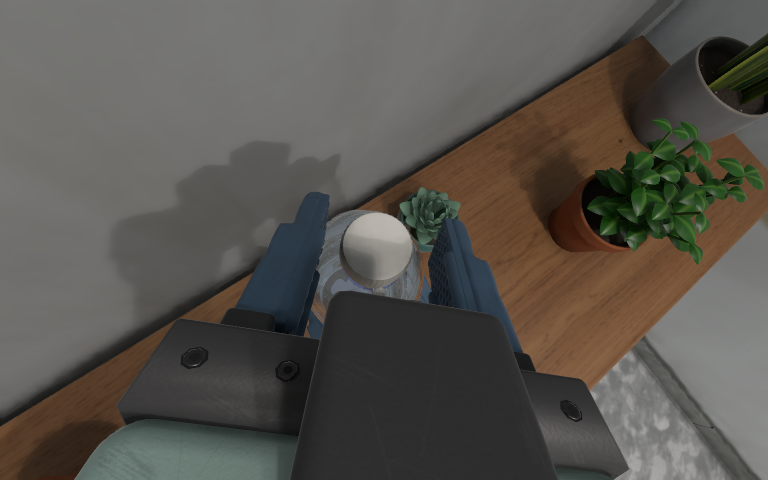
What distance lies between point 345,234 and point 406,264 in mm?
31

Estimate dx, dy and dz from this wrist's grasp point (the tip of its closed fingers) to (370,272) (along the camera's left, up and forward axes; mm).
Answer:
(5, -19, -14)

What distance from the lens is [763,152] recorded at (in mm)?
734

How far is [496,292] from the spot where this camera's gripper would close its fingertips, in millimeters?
64

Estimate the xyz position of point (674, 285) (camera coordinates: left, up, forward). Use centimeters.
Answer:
(-48.6, -7.6, 54.7)

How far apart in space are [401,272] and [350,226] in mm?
31

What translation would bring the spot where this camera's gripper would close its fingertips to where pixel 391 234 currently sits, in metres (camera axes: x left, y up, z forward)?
(-0.004, -0.002, -0.008)

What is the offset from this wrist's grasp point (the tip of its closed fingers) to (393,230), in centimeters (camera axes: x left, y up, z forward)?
(-0.5, 0.0, -0.7)

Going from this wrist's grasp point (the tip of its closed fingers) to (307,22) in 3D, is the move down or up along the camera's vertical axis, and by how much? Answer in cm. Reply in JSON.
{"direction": "up", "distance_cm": 11.2}

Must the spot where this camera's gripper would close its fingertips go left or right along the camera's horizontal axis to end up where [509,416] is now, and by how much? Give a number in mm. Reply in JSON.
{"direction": "right", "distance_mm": 17}

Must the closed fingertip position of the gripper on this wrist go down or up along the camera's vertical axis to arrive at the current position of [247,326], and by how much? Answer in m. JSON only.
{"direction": "down", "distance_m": 0.026}

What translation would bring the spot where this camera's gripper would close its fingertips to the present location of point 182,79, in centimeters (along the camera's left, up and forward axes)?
(9.8, 7.4, 0.2)

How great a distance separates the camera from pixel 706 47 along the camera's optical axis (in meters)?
0.53

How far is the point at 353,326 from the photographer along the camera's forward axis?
0.163 ft

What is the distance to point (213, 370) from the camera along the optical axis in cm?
6.2

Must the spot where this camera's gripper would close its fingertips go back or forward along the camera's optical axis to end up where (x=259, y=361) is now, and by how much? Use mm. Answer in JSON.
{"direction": "back", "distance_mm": 93}

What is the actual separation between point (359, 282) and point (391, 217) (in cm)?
3.4

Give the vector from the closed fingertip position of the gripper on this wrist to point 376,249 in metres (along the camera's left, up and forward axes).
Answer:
(0.002, -0.009, -0.011)

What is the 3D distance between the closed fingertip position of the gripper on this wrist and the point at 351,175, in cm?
26.3

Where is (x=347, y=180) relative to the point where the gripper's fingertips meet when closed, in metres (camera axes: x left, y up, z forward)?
(0.045, 0.071, 0.256)
